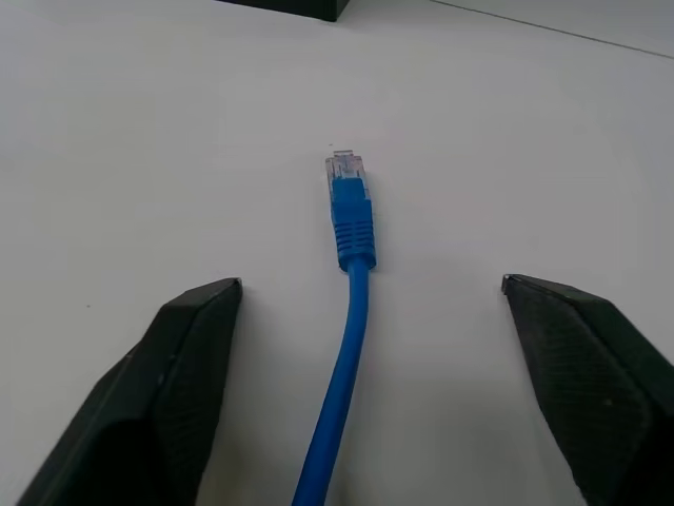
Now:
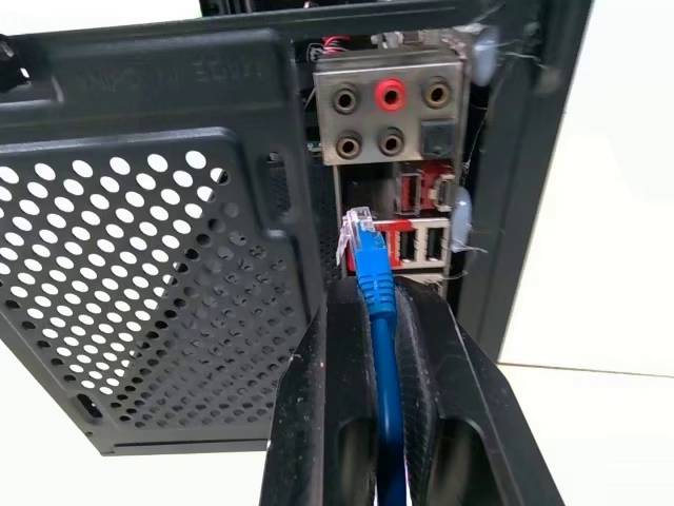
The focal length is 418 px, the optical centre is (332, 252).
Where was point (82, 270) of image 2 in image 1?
out of view
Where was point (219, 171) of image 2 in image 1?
out of view
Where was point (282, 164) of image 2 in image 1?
out of view
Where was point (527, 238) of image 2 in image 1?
out of view
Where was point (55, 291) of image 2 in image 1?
out of view
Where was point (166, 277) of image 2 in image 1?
out of view
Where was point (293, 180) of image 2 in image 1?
out of view
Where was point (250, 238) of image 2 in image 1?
out of view
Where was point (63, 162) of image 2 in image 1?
out of view
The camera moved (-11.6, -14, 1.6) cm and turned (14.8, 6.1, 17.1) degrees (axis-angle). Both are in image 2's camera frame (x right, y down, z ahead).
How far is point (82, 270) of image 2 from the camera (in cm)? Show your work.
In image 1: out of view, so can't triangulate
Depth by eye: about 13.6 cm
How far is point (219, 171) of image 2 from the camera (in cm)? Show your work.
In image 1: out of view, so can't triangulate
Depth by eye: about 11.6 cm
